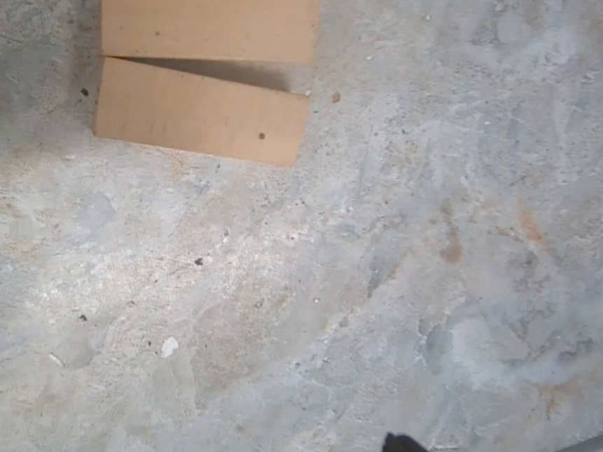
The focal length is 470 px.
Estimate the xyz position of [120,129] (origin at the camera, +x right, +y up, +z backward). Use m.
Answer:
(-0.060, 0.029, -0.145)

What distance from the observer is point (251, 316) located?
0.689 ft

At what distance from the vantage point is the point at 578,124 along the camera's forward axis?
25.9cm

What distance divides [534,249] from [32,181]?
23.7cm

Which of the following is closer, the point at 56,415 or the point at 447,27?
the point at 56,415

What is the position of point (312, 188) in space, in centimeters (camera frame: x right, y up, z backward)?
(0.2, 1.4, -20.4)

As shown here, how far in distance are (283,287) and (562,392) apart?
18.9cm

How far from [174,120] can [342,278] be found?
10.8cm

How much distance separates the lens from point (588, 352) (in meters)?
0.317

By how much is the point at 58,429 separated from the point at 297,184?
0.454 feet

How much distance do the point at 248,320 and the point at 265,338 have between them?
0.51 inches

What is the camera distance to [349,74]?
0.196m

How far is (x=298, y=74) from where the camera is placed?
0.185 metres

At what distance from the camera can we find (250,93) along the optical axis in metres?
0.163

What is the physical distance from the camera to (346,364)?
0.243 m

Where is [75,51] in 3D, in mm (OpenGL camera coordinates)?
(-76, 56, -143)

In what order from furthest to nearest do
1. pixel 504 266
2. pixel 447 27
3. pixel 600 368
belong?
pixel 600 368, pixel 504 266, pixel 447 27

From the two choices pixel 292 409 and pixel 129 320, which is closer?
pixel 129 320

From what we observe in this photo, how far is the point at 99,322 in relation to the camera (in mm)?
177

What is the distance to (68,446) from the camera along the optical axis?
0.188 meters

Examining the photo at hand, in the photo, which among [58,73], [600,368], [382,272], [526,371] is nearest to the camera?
[58,73]

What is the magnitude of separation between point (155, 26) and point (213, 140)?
0.041 meters

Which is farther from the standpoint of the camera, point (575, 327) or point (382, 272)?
point (575, 327)
